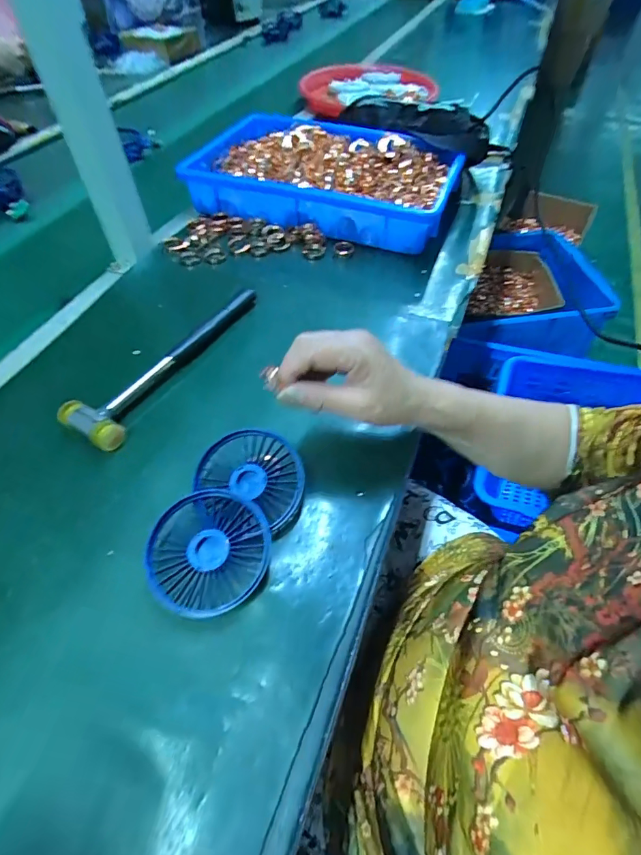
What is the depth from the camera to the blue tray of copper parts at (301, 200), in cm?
63.1
